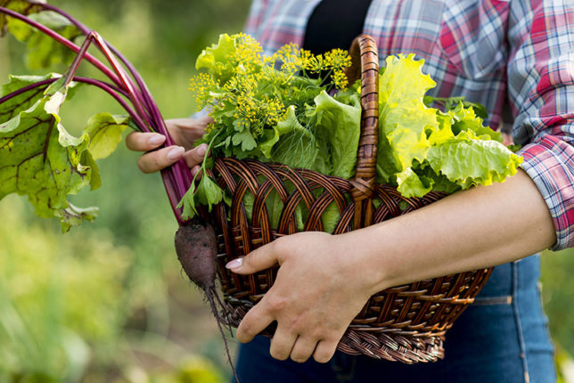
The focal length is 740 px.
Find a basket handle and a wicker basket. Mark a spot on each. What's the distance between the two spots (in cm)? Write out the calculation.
Basket handle: at (368, 126), depth ≈ 71.3 cm
Wicker basket: at (359, 207), depth ≈ 71.7 cm
Offset in the image plane ≈ 7.8 cm
Depth offset = 71.7 - 71.3 = 0.4 cm
Total distance = √(offset in the image plane² + depth offset²) = √(7.8² + 0.4²) = 7.8 cm
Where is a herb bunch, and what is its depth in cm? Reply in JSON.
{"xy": [262, 104], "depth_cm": 74.7}
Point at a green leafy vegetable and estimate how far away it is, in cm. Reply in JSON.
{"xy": [434, 136], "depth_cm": 72.7}
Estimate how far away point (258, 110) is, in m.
0.748
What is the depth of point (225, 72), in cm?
80.3
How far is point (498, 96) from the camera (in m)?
0.877
